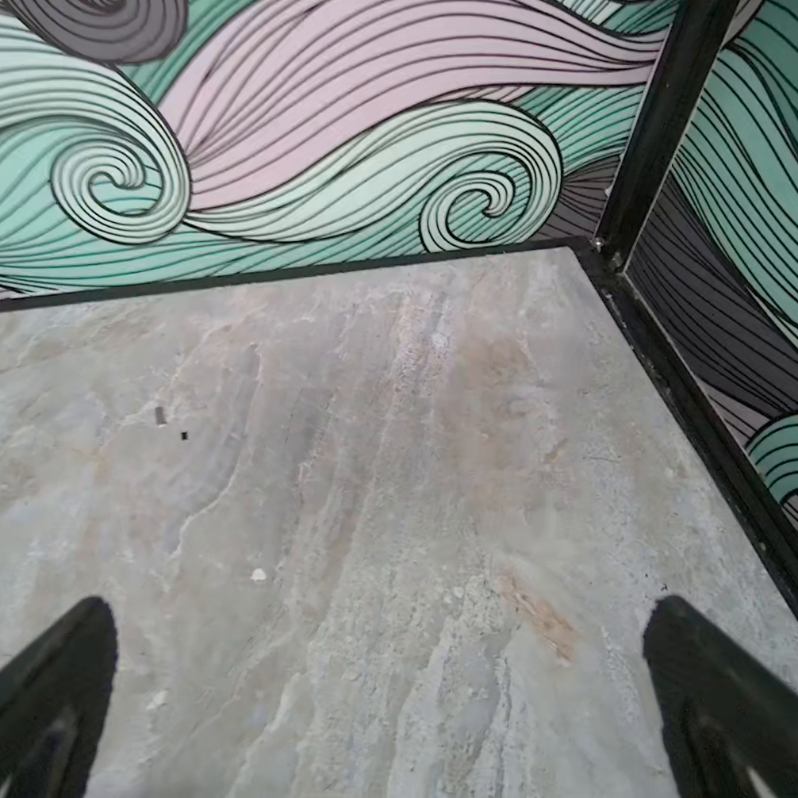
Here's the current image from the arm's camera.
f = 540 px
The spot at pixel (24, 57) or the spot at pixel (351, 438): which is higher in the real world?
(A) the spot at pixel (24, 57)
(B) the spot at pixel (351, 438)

(A)

